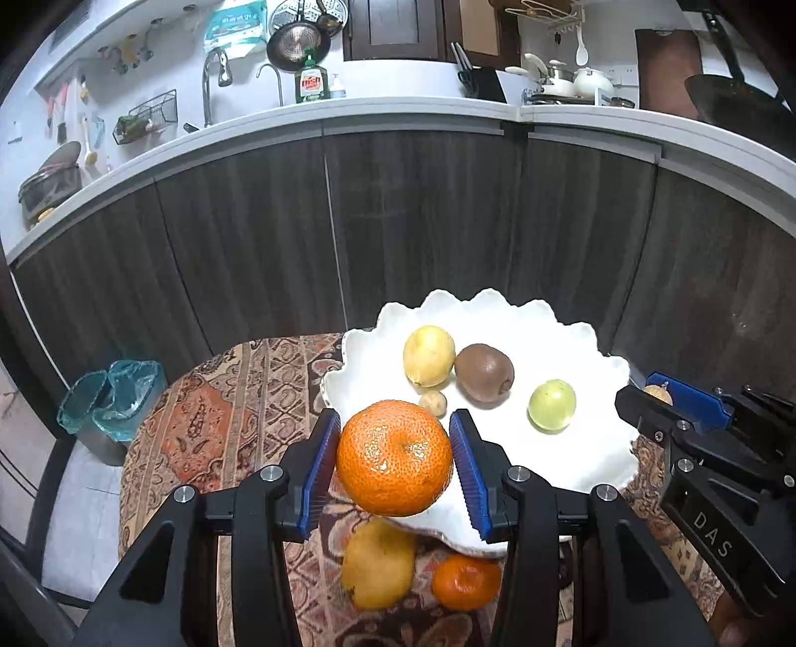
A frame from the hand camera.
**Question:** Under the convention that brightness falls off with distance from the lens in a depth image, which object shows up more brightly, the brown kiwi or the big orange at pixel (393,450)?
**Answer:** the big orange

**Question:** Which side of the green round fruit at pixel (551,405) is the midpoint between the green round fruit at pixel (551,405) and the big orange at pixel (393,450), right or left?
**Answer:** left

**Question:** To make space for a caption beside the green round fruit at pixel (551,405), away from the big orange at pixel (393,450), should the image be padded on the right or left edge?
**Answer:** right

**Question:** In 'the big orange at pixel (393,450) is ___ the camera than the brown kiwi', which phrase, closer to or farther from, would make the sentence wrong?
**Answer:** farther from

